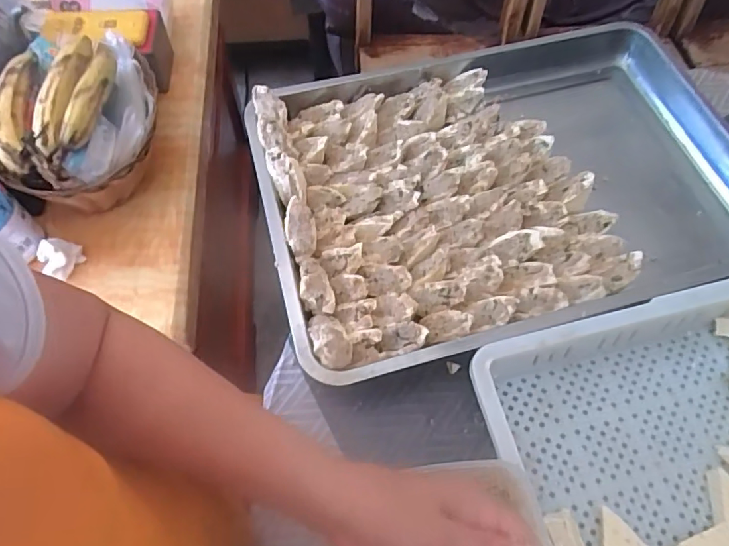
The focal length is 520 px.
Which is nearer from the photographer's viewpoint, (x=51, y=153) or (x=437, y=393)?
(x=437, y=393)

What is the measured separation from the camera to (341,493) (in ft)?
0.961

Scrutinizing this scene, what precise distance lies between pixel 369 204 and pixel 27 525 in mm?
388

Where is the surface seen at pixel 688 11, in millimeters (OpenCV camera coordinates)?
(775, -626, 1211)

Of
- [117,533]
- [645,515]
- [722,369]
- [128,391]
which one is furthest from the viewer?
[722,369]

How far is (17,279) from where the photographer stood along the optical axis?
260mm

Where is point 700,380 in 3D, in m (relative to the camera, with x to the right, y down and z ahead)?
(0.305, 0.097, 0.460)

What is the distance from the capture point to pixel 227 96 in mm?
1430

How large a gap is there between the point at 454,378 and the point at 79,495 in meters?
0.320

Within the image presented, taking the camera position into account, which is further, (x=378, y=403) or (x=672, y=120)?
(x=672, y=120)

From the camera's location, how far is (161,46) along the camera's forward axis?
87.9 cm

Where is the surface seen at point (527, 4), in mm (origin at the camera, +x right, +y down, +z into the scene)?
(378, -622, 1189)

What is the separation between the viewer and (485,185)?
1.759ft

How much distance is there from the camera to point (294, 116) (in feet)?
1.964

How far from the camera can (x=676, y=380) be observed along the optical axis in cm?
46.0

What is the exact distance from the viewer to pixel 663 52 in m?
0.619

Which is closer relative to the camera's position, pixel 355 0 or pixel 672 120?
pixel 672 120

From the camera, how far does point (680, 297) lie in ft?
1.466

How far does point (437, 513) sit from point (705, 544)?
0.812ft

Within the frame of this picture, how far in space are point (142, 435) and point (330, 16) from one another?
1.187 meters

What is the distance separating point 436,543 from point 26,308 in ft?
0.779

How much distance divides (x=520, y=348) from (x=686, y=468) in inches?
6.73

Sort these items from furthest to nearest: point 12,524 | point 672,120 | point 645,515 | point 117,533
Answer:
point 672,120 → point 645,515 → point 117,533 → point 12,524
